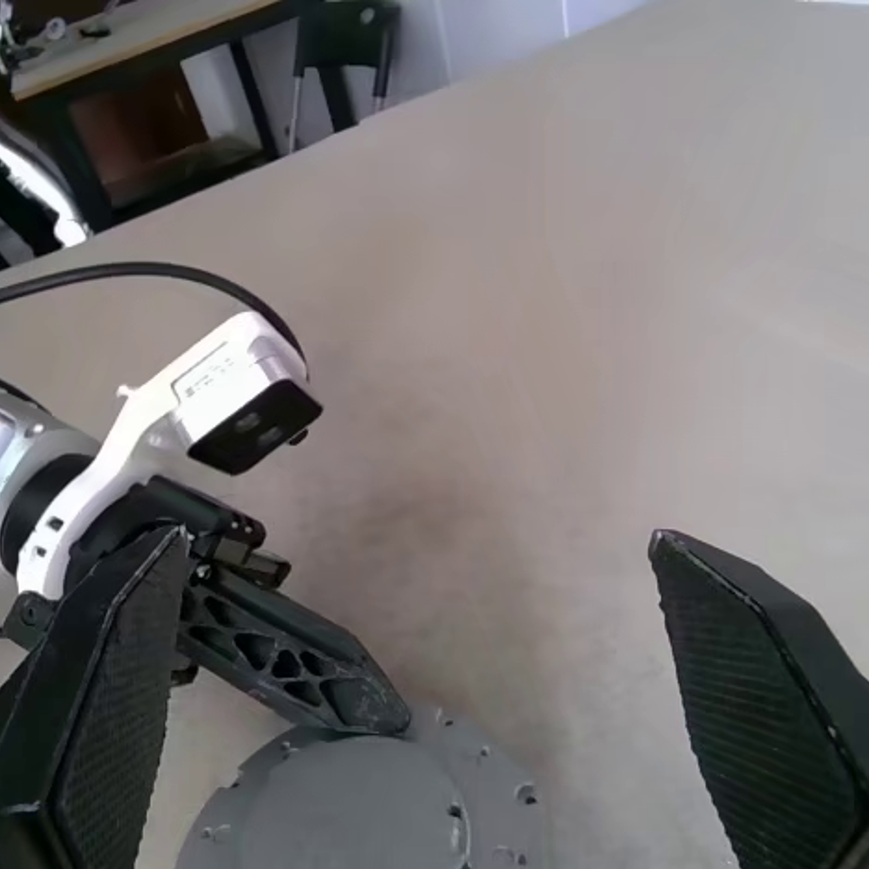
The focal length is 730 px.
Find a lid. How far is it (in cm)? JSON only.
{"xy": [351, 817], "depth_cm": 16.9}
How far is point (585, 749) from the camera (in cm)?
22.5
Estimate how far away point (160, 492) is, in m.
0.20
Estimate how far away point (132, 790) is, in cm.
7.6
